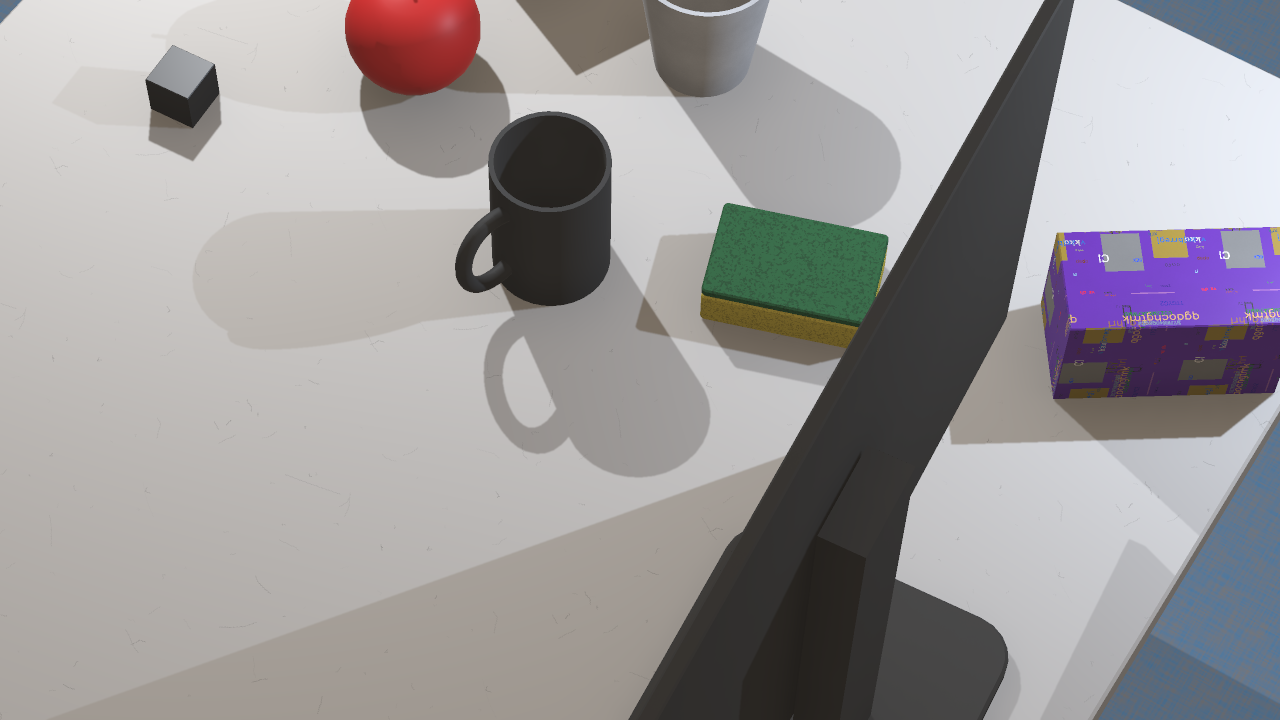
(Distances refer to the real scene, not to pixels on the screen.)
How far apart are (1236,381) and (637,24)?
437 millimetres

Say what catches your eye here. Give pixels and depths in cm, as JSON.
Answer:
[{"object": "sponge", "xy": [792, 275], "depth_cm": 182.8}, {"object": "box", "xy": [1163, 312], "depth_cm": 176.6}]

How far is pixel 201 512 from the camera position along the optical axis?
177.6 centimetres

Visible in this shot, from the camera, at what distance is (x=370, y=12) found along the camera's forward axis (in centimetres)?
187.9

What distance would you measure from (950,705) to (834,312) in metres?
0.247

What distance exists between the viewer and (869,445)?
1497 millimetres

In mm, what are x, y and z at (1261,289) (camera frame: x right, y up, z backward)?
(351, 40, -1776)

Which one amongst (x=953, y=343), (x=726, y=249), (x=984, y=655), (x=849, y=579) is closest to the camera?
(x=849, y=579)

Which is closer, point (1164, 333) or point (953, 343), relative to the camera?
point (953, 343)

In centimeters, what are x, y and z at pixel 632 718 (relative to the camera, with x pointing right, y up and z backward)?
(-0.4, -19.4, -170.2)

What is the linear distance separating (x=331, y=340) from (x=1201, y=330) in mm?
501

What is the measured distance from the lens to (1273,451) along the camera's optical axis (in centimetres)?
276.3

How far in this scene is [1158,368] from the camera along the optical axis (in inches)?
70.82

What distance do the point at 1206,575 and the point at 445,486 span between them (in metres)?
1.094

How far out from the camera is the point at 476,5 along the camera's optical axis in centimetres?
191.2

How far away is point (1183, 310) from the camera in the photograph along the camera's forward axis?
1.767 meters

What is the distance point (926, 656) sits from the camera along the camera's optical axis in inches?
67.88

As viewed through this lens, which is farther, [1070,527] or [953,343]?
[1070,527]
